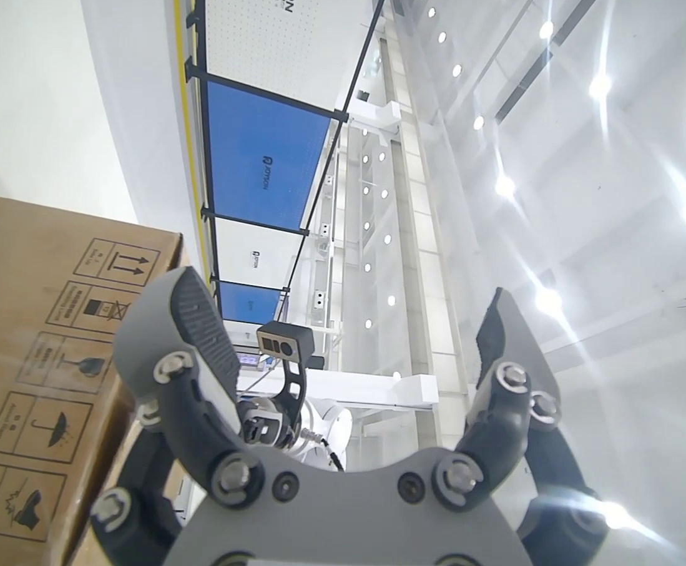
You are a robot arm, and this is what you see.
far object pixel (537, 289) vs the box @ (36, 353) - pixel (537, 289)
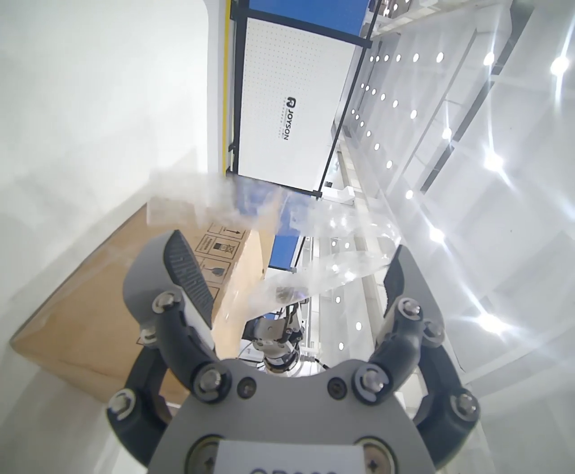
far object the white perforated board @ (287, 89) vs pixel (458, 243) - pixel (458, 243)
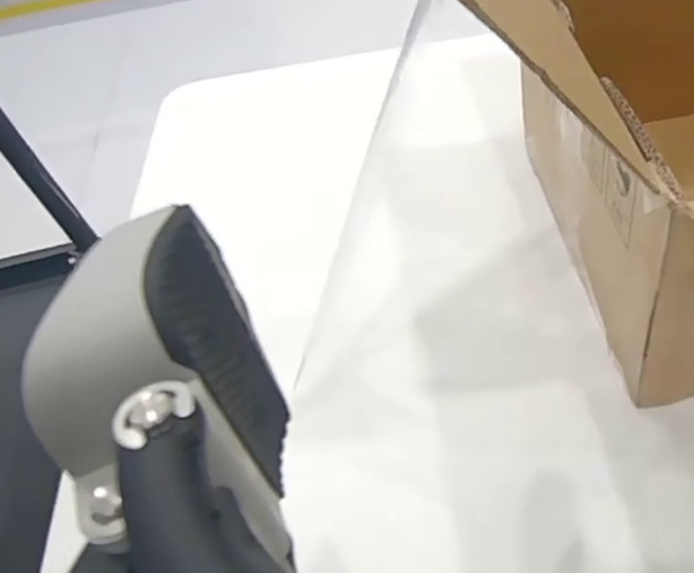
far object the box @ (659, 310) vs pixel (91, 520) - the box @ (659, 310)
